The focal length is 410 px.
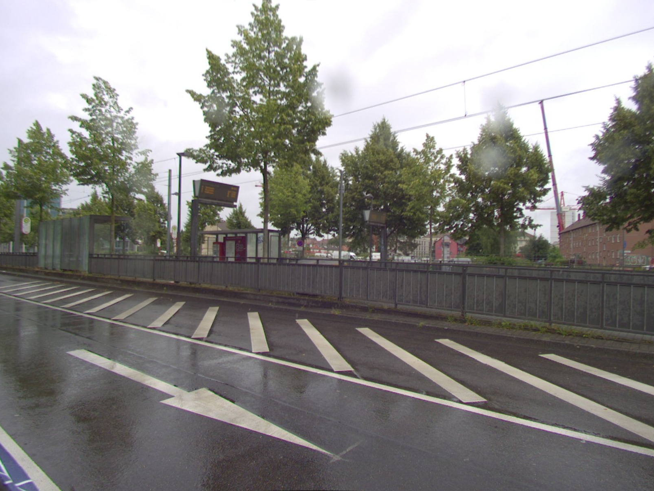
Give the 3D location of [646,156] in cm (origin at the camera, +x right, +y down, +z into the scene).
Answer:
(1962, -534, 2576)

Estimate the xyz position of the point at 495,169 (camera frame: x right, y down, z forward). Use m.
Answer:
(12.11, -5.36, 29.85)

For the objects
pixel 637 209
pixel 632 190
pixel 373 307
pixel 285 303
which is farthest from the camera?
pixel 637 209

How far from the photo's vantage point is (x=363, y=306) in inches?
347

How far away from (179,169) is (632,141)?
83.1ft

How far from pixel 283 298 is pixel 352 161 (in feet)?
84.2

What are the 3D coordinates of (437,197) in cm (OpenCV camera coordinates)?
(536, -226, 1995)

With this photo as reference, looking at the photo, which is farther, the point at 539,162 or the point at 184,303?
the point at 539,162

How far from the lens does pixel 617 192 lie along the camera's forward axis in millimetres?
26042

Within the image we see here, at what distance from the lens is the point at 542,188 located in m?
29.3

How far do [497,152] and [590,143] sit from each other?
5538 millimetres

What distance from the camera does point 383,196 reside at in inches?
1315

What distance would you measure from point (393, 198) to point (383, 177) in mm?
1862

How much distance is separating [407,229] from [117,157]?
2400 cm

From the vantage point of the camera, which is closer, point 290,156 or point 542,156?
point 290,156

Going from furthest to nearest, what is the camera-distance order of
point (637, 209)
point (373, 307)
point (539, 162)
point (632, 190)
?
point (539, 162) → point (637, 209) → point (632, 190) → point (373, 307)

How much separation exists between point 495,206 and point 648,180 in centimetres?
842

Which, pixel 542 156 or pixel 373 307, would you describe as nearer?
pixel 373 307

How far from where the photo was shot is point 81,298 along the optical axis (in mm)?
13094

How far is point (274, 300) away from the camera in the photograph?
10531mm

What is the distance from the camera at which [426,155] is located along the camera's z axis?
809 inches

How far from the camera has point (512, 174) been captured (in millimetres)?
27707

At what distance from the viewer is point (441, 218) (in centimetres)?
3149
